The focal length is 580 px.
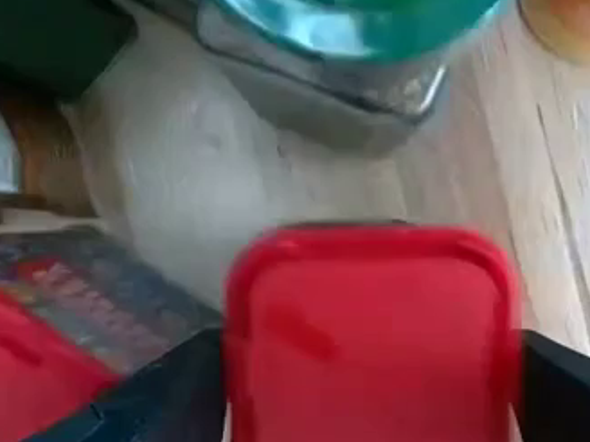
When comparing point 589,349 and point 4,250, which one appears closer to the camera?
point 4,250

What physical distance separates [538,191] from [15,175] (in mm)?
140

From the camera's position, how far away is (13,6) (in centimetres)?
12.9

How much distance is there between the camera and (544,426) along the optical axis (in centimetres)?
8.8

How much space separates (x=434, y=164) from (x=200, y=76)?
7.4 cm

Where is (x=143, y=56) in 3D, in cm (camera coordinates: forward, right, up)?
(17.7, -4.5, 4.9)

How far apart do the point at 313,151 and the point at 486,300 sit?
0.09m

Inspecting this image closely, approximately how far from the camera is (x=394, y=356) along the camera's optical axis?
0.09 meters

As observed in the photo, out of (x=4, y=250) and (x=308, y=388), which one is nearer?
(x=308, y=388)

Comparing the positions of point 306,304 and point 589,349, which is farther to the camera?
point 589,349

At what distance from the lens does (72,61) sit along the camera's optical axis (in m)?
0.16

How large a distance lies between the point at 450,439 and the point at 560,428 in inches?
0.71

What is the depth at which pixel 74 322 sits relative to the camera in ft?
0.37

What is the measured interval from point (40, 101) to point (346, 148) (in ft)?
0.28

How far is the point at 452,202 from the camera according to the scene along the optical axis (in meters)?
0.17

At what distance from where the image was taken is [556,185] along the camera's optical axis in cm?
17.0

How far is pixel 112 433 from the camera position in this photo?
0.215 ft

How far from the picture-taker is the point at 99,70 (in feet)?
0.57

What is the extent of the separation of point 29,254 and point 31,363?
0.04 meters

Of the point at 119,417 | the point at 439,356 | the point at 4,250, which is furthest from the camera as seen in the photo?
the point at 4,250

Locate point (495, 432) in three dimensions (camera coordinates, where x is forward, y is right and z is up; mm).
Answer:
(94, 34, -35)

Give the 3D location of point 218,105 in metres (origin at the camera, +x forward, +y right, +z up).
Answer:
(0.176, -0.022, 0.034)

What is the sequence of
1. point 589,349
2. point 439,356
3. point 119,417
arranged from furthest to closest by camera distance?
1. point 589,349
2. point 439,356
3. point 119,417
